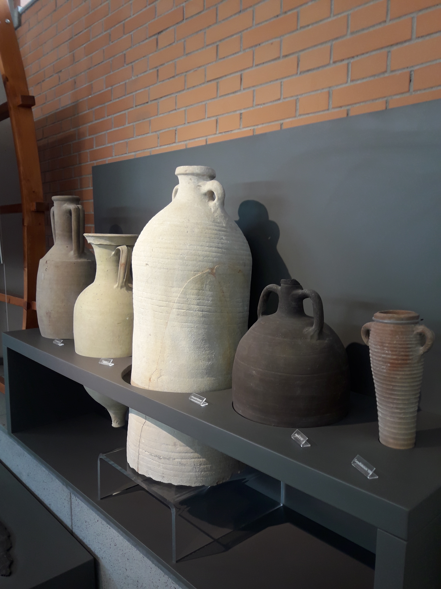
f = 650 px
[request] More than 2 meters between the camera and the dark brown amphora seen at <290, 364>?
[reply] nope
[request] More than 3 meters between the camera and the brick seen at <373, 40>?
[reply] nope
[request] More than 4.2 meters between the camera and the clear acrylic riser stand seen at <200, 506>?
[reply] nope
